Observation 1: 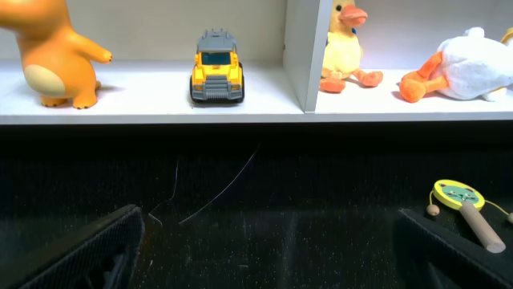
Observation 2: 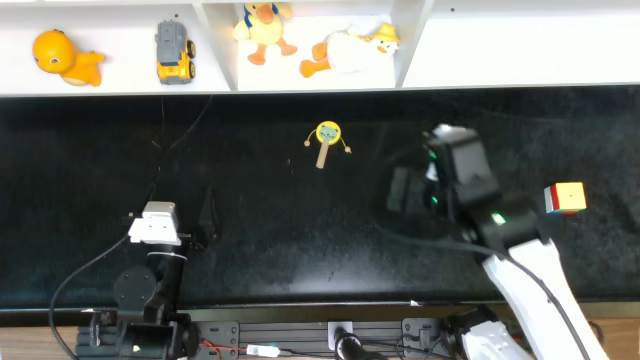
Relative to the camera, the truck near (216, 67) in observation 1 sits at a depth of 28.0cm.
